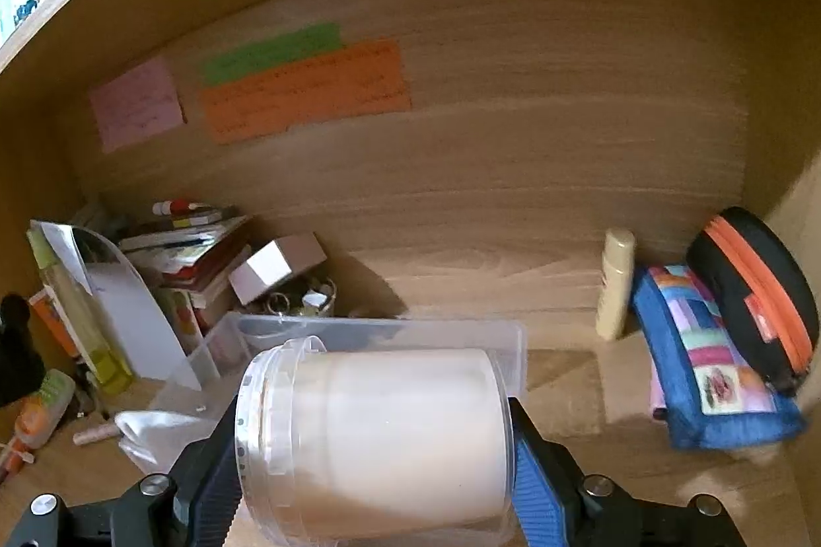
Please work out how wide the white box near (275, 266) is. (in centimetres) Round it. 4 centimetres
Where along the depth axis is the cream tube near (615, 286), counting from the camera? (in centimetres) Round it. 30 centimetres
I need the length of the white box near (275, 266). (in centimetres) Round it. 10 centimetres
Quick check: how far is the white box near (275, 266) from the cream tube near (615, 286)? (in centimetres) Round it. 30 centimetres
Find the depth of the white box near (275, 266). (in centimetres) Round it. 36 centimetres
